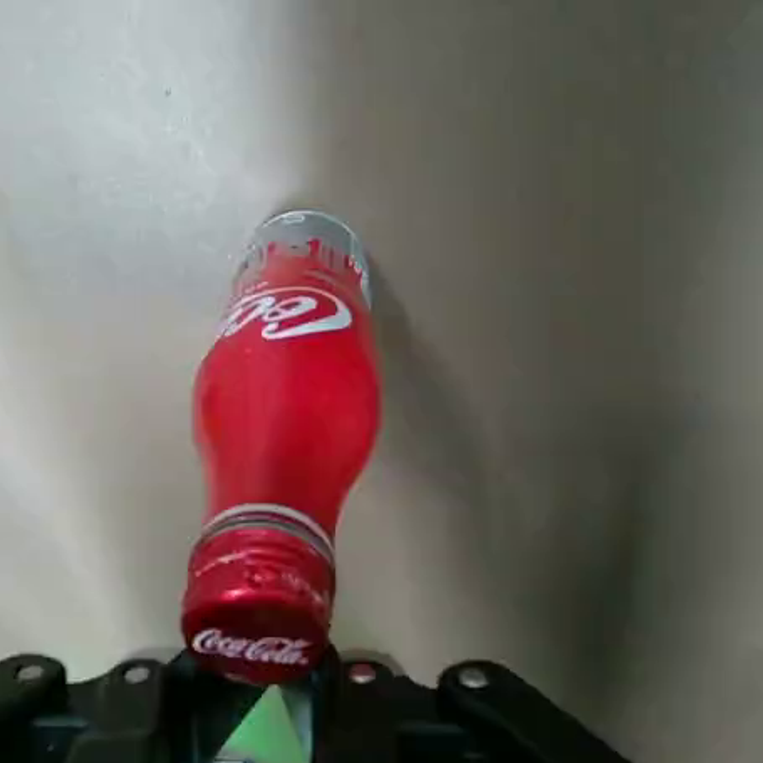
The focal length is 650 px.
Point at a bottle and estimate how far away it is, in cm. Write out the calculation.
Location: (287, 378)
Edge pixels: (197, 443), (370, 452)
Apparent span = √((370 - 197)² + (452 - 443)²) = 173 px
Real span ≈ 4.3 cm
Distance from the camera = focal length × real span / apparent span = 650 × 4.3 / 173 = 16.2 cm
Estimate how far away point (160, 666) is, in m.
0.110
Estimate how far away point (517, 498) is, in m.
0.335
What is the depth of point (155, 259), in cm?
27.3
